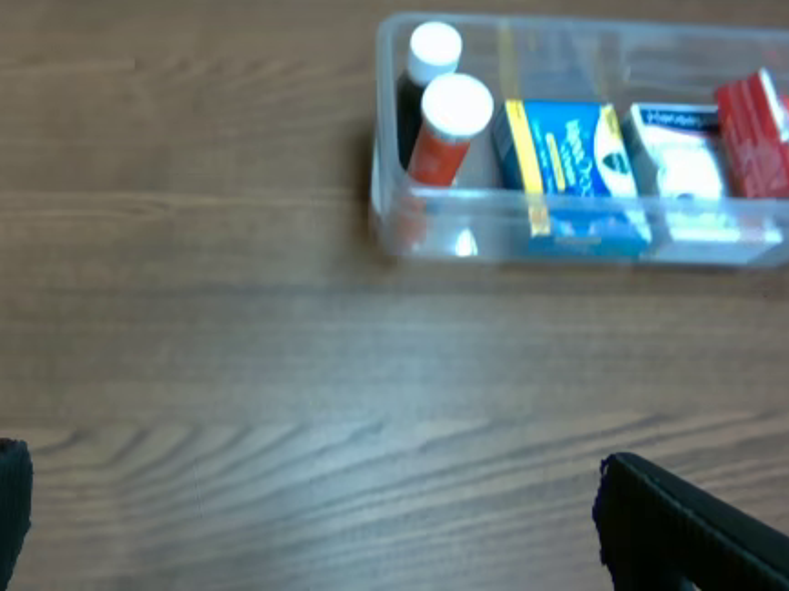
| gripper line-up move for the dark bottle at (438, 44) | right by 72 millimeters and up by 36 millimeters |
| L/R of the red box at (777, 170) w.r.t. gripper | right |
| the blue box at (554, 137) distance along gripper axis | 337 millimeters |
| the blue box at (554, 137) left-right offset from the jaws | right by 169 millimeters |
| range to the red box at (777, 170) | 362 millimeters |
